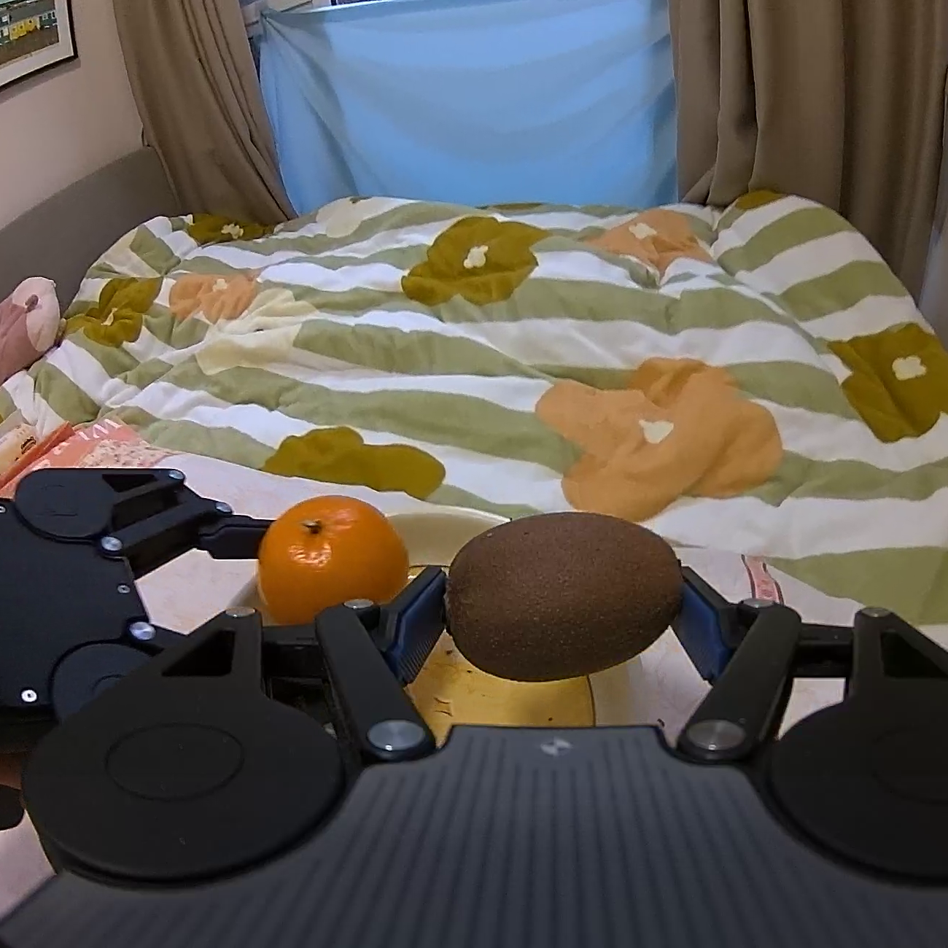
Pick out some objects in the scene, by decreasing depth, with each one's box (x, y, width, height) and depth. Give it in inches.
blue cloth: [260, 0, 417, 214]; 46.2 in
beige curtain: [114, 0, 178, 224]; 38.3 in
yellow plate: [236, 510, 359, 233]; 8.7 in

